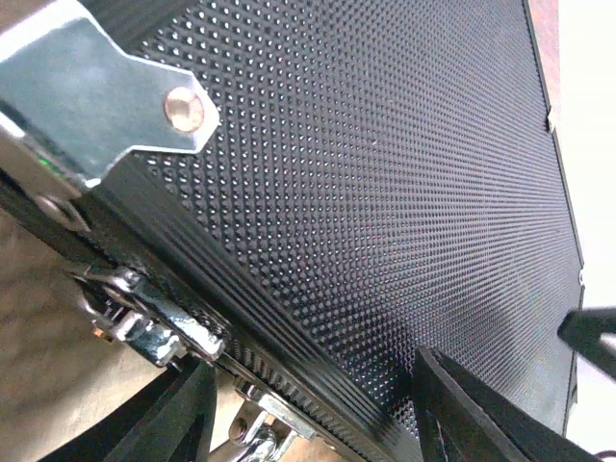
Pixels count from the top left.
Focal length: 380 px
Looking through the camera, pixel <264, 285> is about 0.073 m away.
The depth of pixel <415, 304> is 0.112 m.
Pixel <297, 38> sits 0.085 m from the camera.
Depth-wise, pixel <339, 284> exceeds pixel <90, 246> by 0.020 m.
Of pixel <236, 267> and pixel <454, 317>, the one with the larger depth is pixel <454, 317>.
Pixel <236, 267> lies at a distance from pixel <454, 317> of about 0.091 m.
